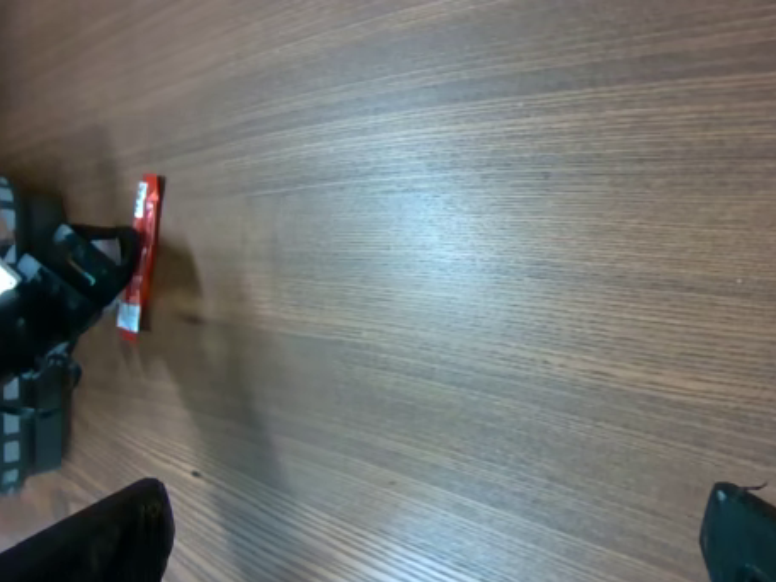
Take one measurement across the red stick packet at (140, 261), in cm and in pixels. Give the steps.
Physical size ≈ 16.2 cm
Endpoints: (128, 339), (154, 174)
Size in the image = √((154 − 128)² + (339 − 174)²) = 167 px
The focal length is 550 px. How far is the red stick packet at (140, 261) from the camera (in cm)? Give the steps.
Depth = focal length × physical size / size in the image = 550 × 16.2 / 167 = 53.4 cm
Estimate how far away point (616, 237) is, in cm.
27.6
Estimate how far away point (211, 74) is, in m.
0.461
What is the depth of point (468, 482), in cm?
32.4
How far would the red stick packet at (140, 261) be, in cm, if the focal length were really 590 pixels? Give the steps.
Depth = focal length × physical size / size in the image = 590 × 16.2 / 167 = 57.2 cm
